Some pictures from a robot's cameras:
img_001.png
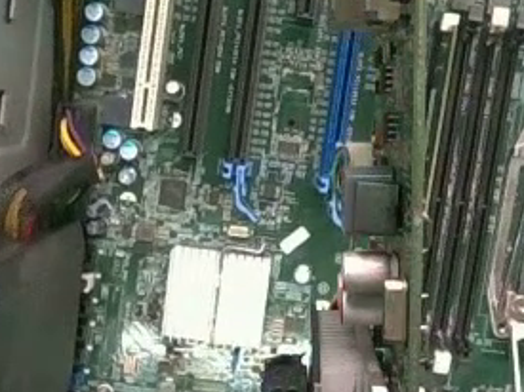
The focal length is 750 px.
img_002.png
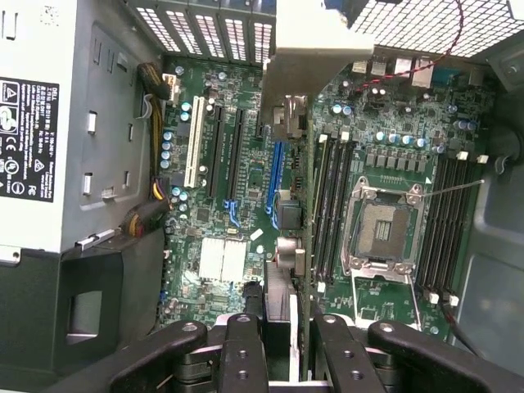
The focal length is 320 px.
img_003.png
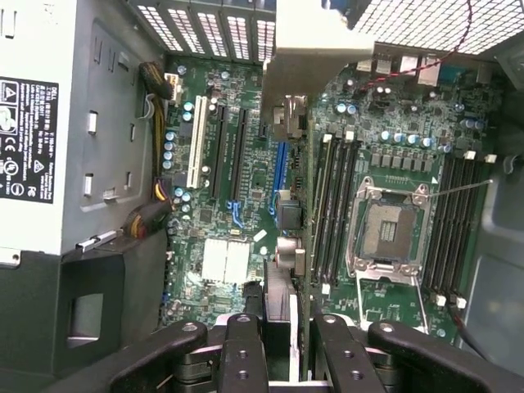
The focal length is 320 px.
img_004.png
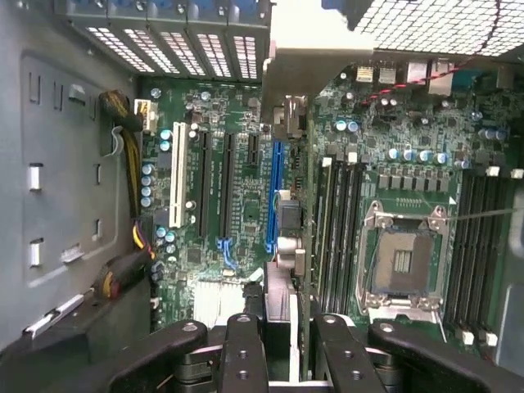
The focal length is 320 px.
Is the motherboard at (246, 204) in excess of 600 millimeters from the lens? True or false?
false
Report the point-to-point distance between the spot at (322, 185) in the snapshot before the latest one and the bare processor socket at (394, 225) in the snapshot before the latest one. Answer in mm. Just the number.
85
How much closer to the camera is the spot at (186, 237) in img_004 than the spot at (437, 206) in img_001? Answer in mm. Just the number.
44
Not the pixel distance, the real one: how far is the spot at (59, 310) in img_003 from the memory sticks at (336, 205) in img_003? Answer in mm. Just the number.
239
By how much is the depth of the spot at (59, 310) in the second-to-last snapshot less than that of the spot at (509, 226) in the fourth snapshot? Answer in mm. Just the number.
100
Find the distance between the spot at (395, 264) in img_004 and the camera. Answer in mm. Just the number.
282
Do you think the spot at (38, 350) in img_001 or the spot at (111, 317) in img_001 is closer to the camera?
spot at (38, 350) in img_001
